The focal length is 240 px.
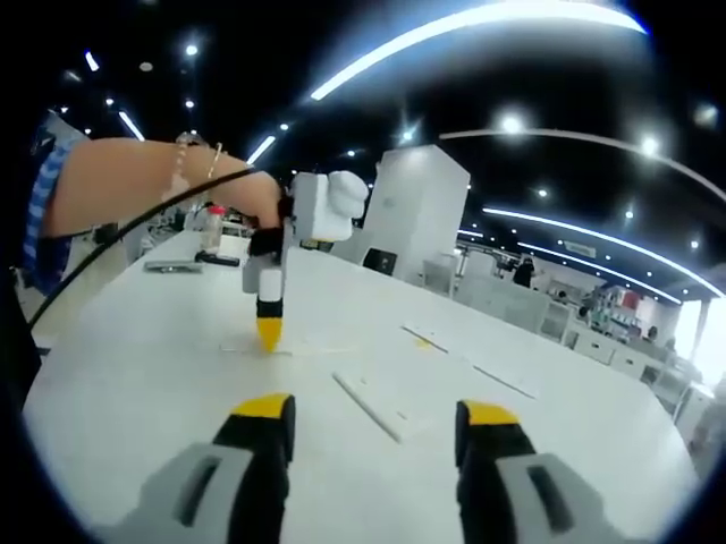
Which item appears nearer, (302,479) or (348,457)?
(302,479)

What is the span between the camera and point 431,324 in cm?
48.6

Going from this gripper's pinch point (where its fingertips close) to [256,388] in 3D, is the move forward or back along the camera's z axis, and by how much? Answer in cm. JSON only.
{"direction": "forward", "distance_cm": 3.9}

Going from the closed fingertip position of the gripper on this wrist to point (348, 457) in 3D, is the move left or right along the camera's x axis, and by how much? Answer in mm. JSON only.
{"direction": "left", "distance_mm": 25}

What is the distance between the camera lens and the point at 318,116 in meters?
2.664

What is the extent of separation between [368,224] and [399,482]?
3.061 meters

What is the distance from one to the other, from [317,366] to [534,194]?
422.7cm

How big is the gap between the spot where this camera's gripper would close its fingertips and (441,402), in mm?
117

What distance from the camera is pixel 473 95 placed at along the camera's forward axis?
1.672m

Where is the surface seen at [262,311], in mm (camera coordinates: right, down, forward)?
(-105, 22, 215)

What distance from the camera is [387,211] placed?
2.818 meters

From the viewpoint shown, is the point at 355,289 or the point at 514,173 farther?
the point at 514,173

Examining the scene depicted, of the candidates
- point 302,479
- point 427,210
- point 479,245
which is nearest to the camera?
point 302,479

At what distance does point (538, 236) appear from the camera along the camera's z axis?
4118 millimetres

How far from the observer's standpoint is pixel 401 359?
0.291 metres

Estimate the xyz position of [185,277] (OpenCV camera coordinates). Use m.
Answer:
(-0.360, -0.022, 0.362)

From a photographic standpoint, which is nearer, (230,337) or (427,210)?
(230,337)

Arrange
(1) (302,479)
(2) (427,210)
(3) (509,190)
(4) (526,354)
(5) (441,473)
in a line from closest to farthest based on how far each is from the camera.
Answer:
(1) (302,479) < (5) (441,473) < (4) (526,354) < (2) (427,210) < (3) (509,190)

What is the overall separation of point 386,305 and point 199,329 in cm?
41.0

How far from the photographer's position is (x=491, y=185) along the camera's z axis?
3312mm

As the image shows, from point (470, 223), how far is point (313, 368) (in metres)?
5.146

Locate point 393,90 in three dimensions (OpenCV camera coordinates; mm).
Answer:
(250, -2199, 1951)

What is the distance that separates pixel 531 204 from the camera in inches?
129.93

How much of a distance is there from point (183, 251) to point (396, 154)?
2.946 metres

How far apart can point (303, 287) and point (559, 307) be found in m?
1.801

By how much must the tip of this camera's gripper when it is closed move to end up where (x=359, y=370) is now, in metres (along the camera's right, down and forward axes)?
(-0.023, 0.031, 0.115)

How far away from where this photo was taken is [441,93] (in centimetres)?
180.5
